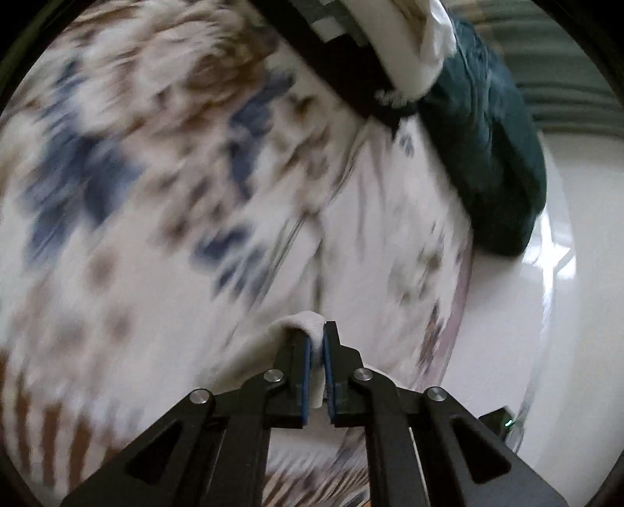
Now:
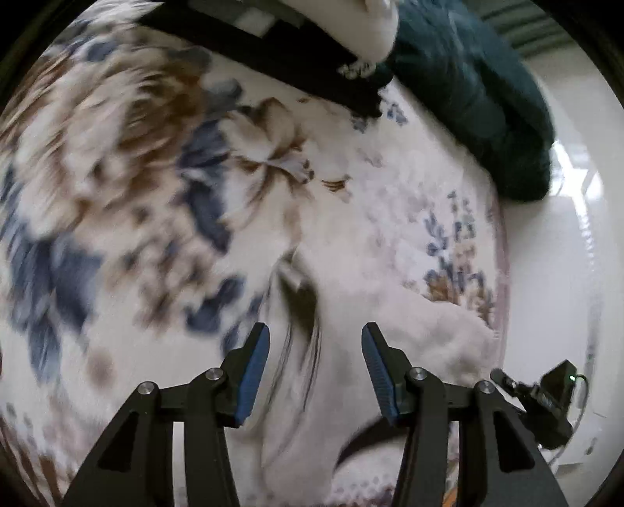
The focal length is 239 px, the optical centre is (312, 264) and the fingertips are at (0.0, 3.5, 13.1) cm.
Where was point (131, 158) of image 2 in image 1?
[192, 99]
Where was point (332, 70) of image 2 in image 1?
[371, 92]
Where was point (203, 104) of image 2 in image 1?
[262, 80]
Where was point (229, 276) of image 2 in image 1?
[241, 227]
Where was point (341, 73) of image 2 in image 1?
[376, 98]
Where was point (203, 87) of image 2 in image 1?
[266, 65]
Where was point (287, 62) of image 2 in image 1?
[337, 73]
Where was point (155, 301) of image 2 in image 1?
[173, 225]
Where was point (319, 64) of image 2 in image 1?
[361, 83]
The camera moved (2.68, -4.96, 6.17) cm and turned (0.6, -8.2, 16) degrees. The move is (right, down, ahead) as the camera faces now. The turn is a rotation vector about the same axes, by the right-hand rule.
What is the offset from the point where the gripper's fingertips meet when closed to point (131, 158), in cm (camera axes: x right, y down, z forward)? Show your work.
In image 1: (192, 99)
Lens distortion: too large to triangulate
Depth ≈ 11.1 cm
Right of the camera ≈ -11.9 cm
Down from the camera ≈ -6.9 cm
From the fingertips = (right, down, depth) - fingertips = (-11.9, -6.9, 11.1) - (0.0, 3.5, 13.1) = (-11.9, -10.4, -2.0) cm
Is that point where the fingertips would close? no
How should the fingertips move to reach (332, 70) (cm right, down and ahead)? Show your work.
In image 1: (371, 92)
Lens distortion: too large to triangulate
Depth ≈ 18.5 cm
Right of the camera ≈ 2.1 cm
Down from the camera ≈ -19.9 cm
From the fingertips = (right, down, depth) - fingertips = (2.1, -19.9, 18.5) - (0.0, 3.5, 13.1) = (2.1, -23.4, 5.4) cm
Is that point where the fingertips would close? no
